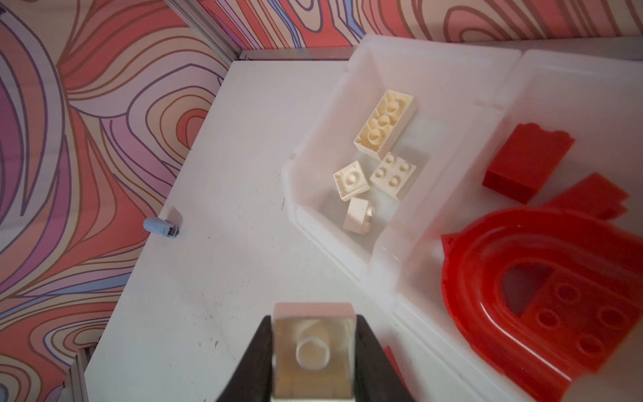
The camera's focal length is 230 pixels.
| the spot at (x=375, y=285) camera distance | 7.0 inches. |
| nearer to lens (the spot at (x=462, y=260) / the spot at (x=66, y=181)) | The spot at (x=462, y=260). |
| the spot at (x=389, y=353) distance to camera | 7.8 inches. |
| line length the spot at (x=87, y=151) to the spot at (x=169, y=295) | 11.7 inches. |
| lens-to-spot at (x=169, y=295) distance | 15.4 inches. |
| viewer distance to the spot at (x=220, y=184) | 15.9 inches. |
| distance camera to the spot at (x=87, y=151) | 16.6 inches. |
